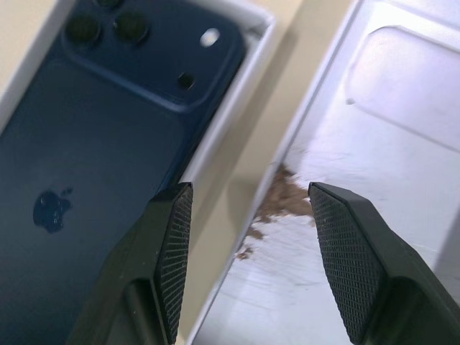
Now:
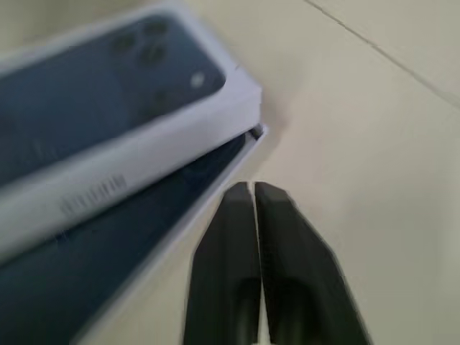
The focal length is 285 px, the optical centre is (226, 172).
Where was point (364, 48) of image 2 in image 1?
out of view
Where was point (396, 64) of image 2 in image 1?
out of view
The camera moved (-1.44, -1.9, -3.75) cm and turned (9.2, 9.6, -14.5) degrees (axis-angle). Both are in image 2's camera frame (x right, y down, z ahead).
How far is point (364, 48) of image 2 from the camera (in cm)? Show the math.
Same point in image 1: out of view, so can't triangulate
Depth by eye ≈ 20.9 cm
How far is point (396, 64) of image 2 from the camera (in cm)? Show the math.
Same point in image 1: out of view, so can't triangulate
Depth by eye ≈ 20.8 cm
